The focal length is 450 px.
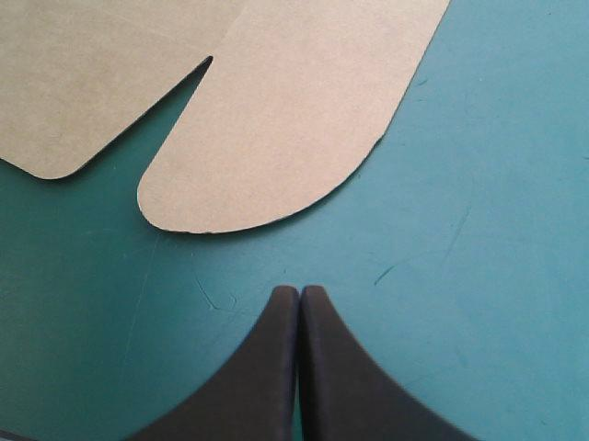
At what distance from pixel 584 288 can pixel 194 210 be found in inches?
6.95

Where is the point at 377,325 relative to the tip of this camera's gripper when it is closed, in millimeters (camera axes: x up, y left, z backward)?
(-22, -34, -71)

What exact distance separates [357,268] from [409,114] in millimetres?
84

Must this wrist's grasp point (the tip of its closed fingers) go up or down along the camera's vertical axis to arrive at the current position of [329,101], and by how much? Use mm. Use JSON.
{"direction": "up", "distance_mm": 81}

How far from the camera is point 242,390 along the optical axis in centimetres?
7.2

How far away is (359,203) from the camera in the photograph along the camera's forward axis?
212mm

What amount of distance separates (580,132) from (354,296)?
140 mm

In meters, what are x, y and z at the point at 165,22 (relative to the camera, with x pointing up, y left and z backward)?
(0.094, 0.068, -0.243)

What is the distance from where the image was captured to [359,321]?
19.4cm

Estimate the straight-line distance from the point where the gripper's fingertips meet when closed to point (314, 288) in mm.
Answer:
12

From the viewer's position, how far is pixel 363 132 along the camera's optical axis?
221 mm

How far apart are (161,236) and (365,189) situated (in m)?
0.096

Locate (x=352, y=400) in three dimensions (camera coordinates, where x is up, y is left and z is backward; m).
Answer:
(-0.031, -0.009, -0.070)

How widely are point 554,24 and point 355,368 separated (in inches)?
9.52

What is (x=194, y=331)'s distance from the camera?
189 mm

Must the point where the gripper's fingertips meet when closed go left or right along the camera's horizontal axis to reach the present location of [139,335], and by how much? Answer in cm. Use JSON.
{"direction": "left", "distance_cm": 6.4}

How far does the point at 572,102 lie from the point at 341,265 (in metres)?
0.146

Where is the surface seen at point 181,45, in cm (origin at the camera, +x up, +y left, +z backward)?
(8.0, 5.8, -23.8)

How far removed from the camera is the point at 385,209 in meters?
0.212

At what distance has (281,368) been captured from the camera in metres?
0.079

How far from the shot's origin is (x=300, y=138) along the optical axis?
0.722 feet

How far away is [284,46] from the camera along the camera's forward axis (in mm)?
237
